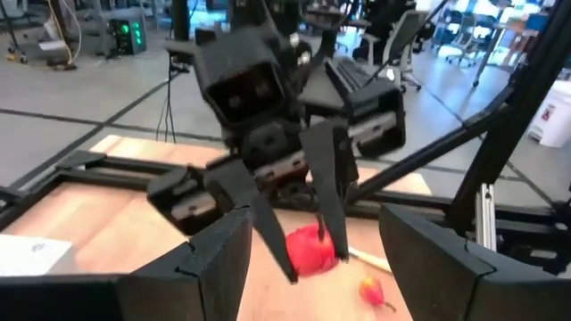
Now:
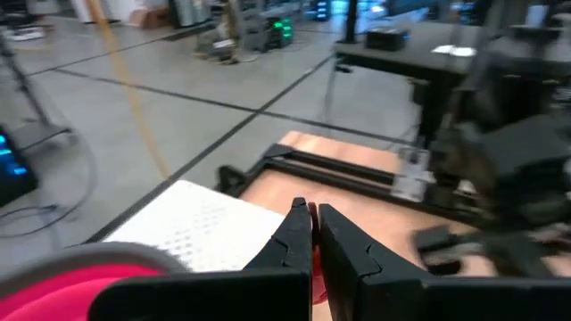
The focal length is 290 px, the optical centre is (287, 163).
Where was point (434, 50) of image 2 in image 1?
hidden
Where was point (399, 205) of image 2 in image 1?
hidden
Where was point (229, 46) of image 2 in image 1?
[61, 49]
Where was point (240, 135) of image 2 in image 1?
hidden
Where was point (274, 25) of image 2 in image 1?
[120, 28]
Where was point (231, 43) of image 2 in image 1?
[63, 45]
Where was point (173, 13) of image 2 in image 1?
out of view
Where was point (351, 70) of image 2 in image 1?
[188, 70]
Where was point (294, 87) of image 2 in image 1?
[149, 97]
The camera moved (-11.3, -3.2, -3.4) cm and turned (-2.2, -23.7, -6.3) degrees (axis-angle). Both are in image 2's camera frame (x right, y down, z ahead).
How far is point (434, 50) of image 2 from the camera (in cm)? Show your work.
In image 1: hidden, so can't triangulate
Estimated depth ≈ 89.9 cm
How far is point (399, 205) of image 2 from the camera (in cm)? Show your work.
In image 1: hidden, so can't triangulate
Estimated depth ≈ 55.7 cm
